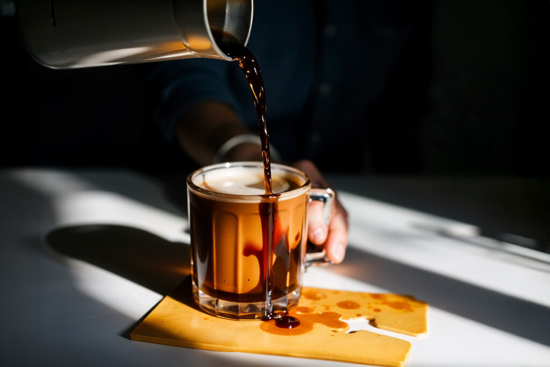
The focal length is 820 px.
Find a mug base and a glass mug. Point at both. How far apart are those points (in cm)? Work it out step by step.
Mug base: pixel (243, 307), depth ≈ 53.1 cm
Glass mug: pixel (250, 237), depth ≈ 52.2 cm
Offset in the image plane ≈ 4.6 cm
Depth offset = 53.1 - 52.2 = 0.9 cm
Distance = sqrt(offset in the image plane^2 + depth offset^2) = sqrt(4.6^2 + 0.9^2) = 4.7 cm
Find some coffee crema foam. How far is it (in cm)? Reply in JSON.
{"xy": [247, 181], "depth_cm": 58.0}
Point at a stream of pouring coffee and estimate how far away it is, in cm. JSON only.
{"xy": [260, 111], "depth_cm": 54.5}
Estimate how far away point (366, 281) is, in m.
0.598
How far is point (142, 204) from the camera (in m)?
0.742
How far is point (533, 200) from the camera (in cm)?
78.8
